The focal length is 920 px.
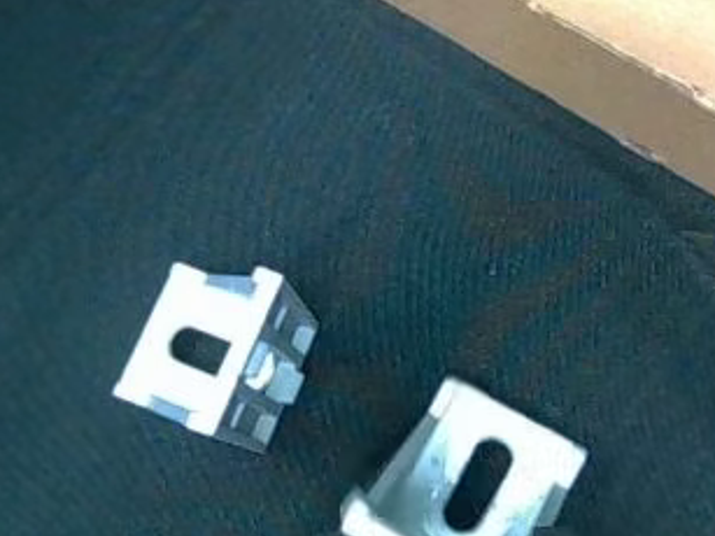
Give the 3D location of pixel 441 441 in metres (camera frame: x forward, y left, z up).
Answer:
(0.207, -0.019, -0.039)

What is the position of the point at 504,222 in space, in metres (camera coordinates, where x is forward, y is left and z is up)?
(0.224, -0.036, 0.011)

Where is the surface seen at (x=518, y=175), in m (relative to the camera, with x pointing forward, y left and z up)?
(0.227, -0.040, 0.023)

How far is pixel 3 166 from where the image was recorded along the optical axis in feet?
0.812

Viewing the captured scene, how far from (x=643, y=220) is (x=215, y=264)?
0.106 metres

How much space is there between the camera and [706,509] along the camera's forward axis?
19.9 cm

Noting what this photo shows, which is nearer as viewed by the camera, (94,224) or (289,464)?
(289,464)

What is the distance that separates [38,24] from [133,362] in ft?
0.349

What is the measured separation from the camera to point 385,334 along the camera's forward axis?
220 millimetres

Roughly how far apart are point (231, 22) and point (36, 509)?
135 millimetres

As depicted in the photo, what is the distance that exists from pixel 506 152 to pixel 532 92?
0.058 feet

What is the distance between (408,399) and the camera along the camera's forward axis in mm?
214

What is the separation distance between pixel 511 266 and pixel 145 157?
100mm

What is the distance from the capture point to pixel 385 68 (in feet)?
0.789

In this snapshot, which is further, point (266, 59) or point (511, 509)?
point (266, 59)

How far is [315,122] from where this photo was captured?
9.39 inches

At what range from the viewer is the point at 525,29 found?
0.687ft

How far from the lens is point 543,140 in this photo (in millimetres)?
228

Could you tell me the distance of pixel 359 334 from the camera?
22.1 cm

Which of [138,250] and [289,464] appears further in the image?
[138,250]

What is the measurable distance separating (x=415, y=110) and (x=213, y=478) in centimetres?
10.4
